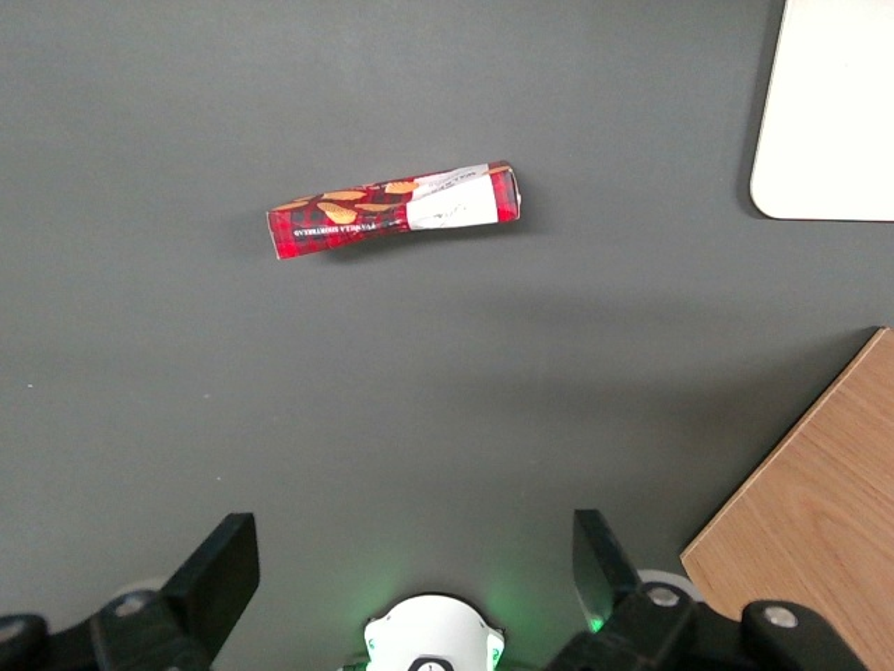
### How does the arm need to move the fingertips, in the gripper frame, to reach the flat cardboard cookie box at x=394, y=210?
Left 3.3 cm, up 11.3 cm, forward 30.8 cm

